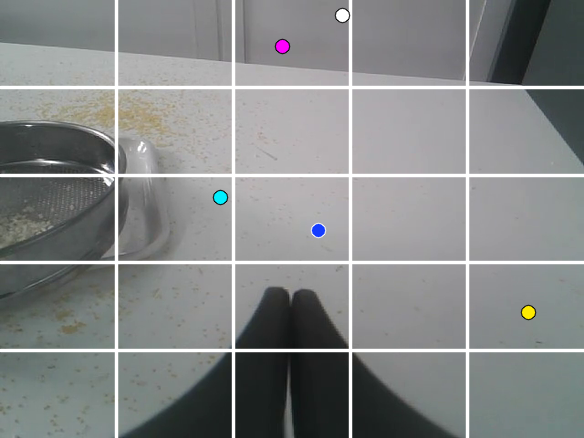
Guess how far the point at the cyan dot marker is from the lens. 0.428 meters
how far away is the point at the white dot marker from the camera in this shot 0.966 meters
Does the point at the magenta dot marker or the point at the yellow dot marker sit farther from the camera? The point at the magenta dot marker
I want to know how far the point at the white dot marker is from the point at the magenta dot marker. 0.146 meters
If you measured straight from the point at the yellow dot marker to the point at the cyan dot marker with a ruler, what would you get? 0.271 meters
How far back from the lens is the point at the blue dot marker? 0.394 meters
